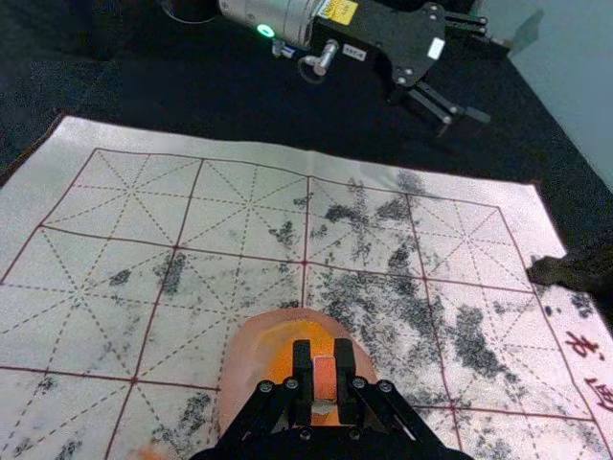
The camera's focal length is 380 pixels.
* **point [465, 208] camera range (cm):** 36.8
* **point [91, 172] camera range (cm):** 32.0
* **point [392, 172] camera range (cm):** 38.6
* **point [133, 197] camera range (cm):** 30.9
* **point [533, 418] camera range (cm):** 24.2
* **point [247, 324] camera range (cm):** 24.4
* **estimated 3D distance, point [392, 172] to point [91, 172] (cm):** 28.0
